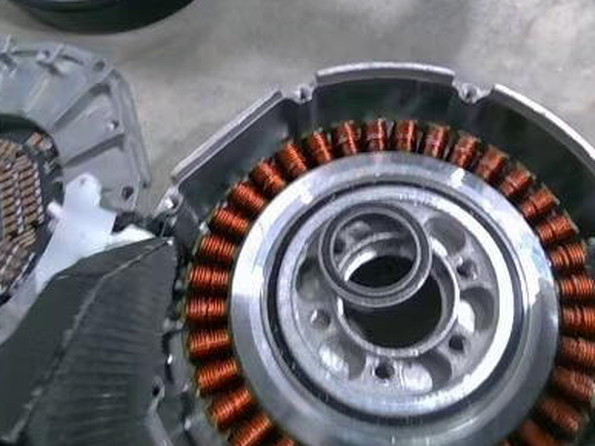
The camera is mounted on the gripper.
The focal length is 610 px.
range to the motor housing near (383, 326) = 11 centimeters.
Euclidean the motor housing near (383, 326)–the surface at (523, 13) = 11 centimeters.
depth at the surface at (63, 139) = 13 centimeters.
lens-to-surface at (485, 305) distance = 11 centimeters.
est. distance the surface at (125, 257) to the surface at (63, 139) = 5 centimeters.
true distance the surface at (485, 305) to the surface at (162, 259) = 6 centimeters.
more distant of the surface at (125, 257) / the surface at (523, 13) = The surface at (523, 13).
